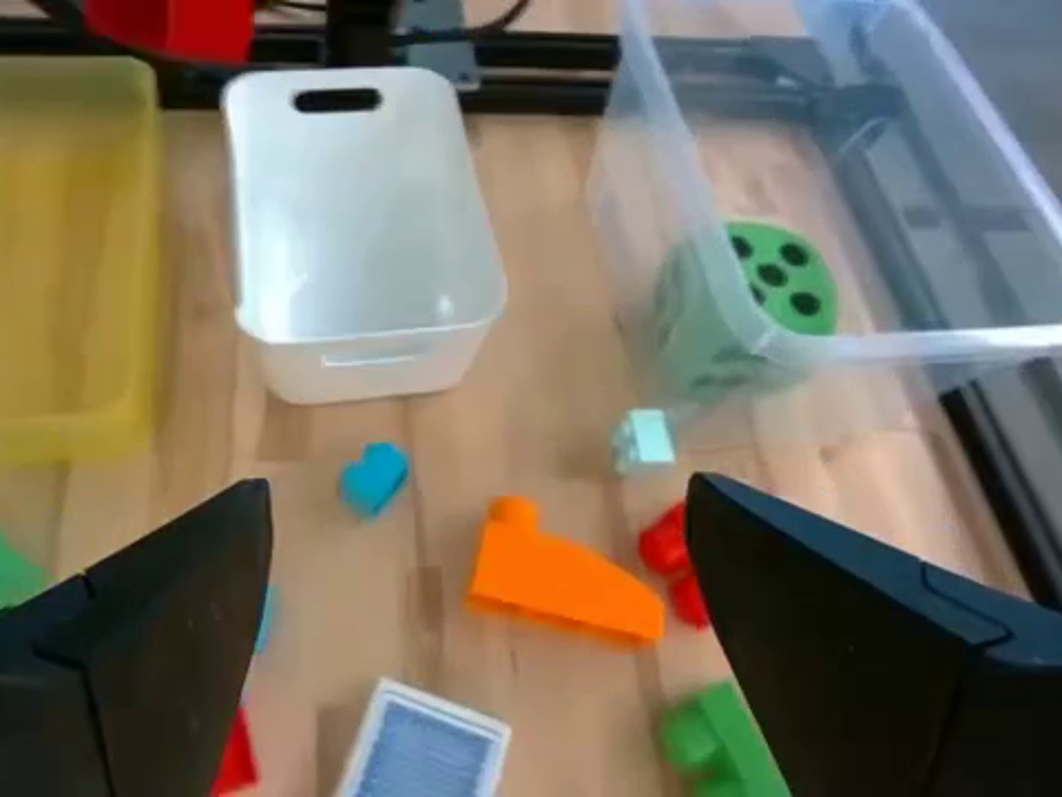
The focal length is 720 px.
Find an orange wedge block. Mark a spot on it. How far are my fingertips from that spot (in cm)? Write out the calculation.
Where the fingertips would meet: pixel (497, 517), depth ~ 10.9 cm
Orange wedge block: pixel (547, 583), depth ~ 35.4 cm
Ahead = object depth - fingertip depth = 35.4 - 10.9 = 24.5 cm
Right of the fingertips ~ 4.9 cm
Down from the fingertips ~ 7.4 cm
Total distance = sqrt(ahead**2 + right**2 + down**2) = sqrt(24.5**2 + 4.9**2 + 7.4**2) = 26.1 cm
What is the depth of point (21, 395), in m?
0.406
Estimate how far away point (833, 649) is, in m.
0.075
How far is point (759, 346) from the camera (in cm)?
29.6
